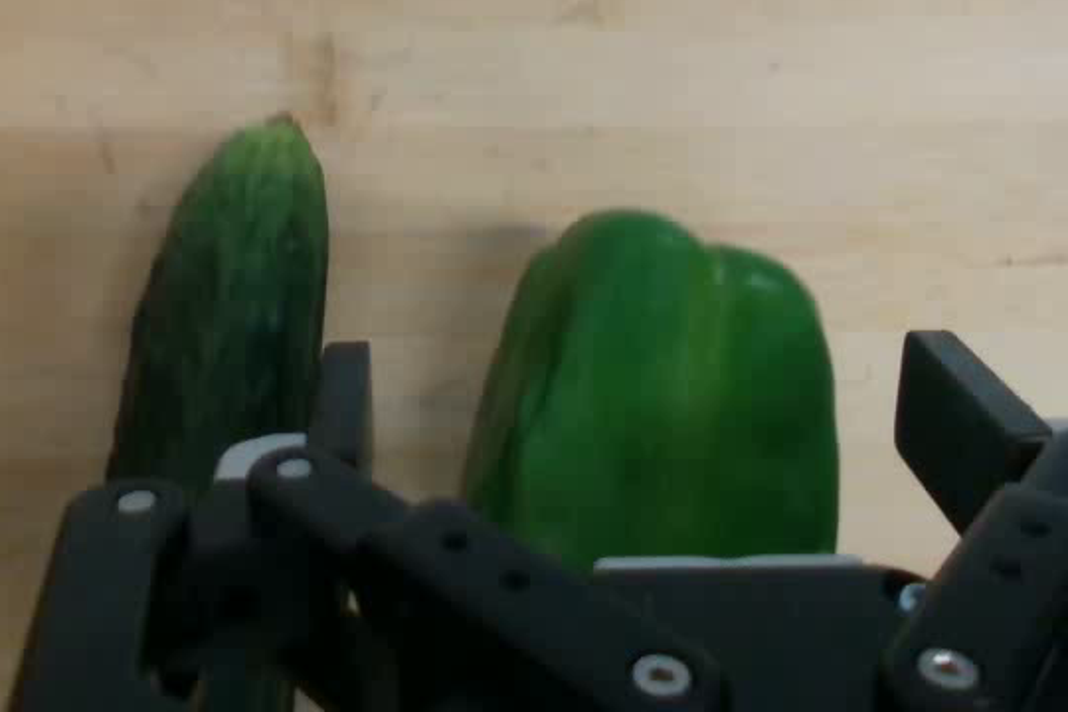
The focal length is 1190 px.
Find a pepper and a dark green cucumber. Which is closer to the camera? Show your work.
Pepper: at (663, 396), depth ≈ 20.7 cm
Dark green cucumber: at (228, 307), depth ≈ 22.9 cm
Compare the depths: 20.7 < 22.9
Answer: pepper
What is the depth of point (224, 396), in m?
0.224
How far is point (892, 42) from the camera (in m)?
0.283
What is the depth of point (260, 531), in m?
0.134
